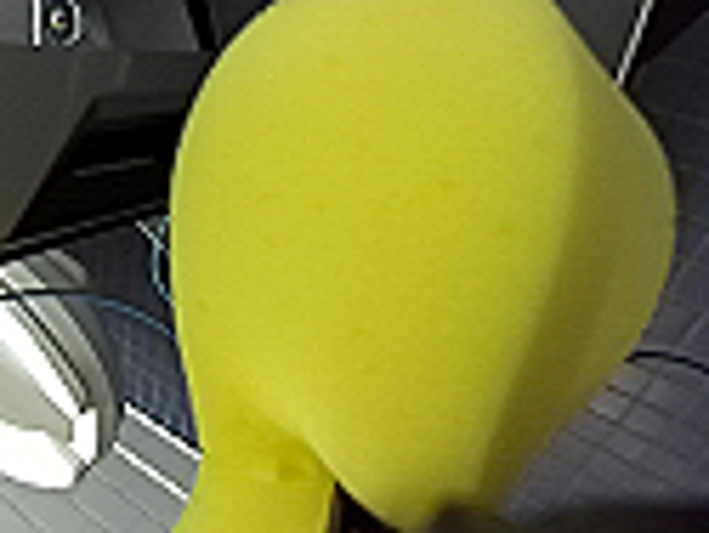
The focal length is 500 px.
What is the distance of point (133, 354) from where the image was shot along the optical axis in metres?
1.144

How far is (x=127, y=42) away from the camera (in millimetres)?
529

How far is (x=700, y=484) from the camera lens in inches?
29.97

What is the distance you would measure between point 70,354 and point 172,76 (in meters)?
0.507

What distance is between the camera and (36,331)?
0.601m

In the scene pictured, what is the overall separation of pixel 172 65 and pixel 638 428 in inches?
31.29

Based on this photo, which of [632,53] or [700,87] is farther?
[700,87]

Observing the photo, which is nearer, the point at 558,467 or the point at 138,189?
the point at 138,189

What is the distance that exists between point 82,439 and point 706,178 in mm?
888

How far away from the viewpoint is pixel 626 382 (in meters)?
0.747

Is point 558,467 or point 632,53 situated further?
point 558,467

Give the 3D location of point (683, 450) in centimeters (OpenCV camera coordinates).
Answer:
(46.3, 26.2, 75.3)

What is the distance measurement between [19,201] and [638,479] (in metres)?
0.891

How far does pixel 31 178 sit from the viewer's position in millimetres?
187

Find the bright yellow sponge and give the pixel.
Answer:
(405, 240)

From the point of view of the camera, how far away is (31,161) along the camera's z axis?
0.617 feet

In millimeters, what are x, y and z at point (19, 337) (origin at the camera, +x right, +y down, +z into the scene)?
(-441, 94, 606)

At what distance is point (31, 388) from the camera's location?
0.777 metres
